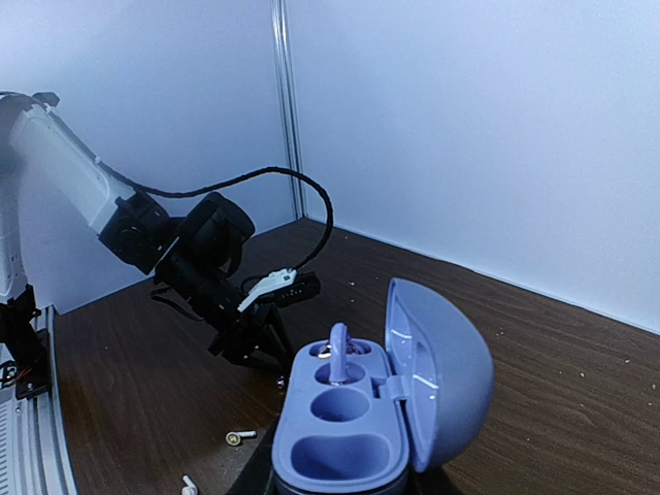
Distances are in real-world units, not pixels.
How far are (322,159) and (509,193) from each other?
494mm

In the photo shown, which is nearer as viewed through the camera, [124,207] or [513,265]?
[124,207]

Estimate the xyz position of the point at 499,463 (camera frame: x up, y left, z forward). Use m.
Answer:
(-0.217, -0.164, 0.274)

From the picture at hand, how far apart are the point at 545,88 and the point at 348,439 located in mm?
583

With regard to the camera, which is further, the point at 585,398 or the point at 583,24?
the point at 583,24

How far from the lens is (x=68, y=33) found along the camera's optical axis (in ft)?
1.581

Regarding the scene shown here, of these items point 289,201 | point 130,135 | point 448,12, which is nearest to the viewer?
point 448,12

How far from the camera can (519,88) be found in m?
0.479

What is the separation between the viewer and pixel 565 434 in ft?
0.930

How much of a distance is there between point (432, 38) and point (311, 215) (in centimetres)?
58.9

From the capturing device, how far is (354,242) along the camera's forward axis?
795mm

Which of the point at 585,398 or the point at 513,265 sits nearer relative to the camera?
the point at 585,398

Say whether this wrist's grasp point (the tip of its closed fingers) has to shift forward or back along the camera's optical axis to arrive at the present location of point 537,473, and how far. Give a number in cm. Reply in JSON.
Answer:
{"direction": "forward", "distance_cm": 16.0}

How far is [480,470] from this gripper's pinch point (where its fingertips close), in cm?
28.2

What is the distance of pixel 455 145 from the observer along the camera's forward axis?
23.86 inches

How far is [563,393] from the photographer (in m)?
0.335

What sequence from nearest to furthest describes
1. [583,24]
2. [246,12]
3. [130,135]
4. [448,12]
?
[583,24] < [448,12] < [130,135] < [246,12]

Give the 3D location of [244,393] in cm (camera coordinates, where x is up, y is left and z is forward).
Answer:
(-18.5, 11.2, 40.0)

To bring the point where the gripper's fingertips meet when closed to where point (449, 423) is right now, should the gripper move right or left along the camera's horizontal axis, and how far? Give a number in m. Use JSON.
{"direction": "right", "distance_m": 0.020}

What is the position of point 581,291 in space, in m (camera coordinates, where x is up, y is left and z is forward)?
(-0.080, -0.426, 0.497)

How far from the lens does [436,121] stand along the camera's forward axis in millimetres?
617

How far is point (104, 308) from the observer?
23.43 inches

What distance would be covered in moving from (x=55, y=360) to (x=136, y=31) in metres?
0.686

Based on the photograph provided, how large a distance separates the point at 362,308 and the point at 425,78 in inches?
17.34

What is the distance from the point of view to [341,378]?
0.082 m

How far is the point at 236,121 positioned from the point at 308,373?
2.806 ft

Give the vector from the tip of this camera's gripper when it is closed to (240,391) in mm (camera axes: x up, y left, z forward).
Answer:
(-129, 120, 310)
